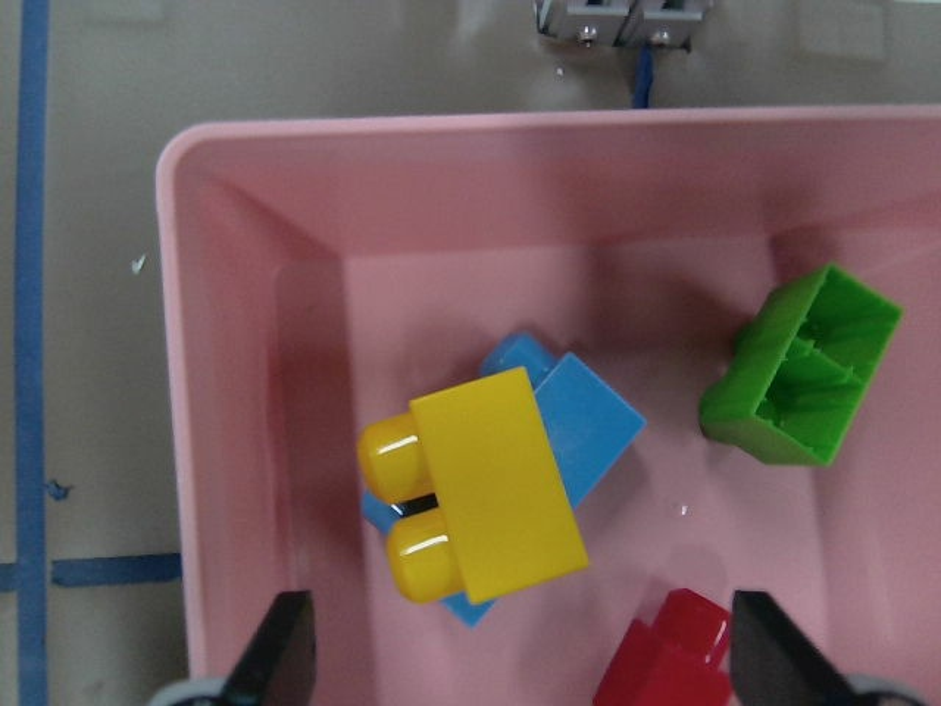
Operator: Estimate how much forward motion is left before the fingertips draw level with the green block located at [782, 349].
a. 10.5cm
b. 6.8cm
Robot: a
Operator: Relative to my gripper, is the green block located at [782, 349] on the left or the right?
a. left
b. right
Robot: b
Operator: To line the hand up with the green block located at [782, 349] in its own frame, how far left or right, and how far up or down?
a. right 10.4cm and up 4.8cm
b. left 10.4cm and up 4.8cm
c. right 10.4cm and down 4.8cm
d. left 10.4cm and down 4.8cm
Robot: a
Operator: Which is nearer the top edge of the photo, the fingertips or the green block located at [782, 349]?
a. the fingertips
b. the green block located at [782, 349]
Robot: b
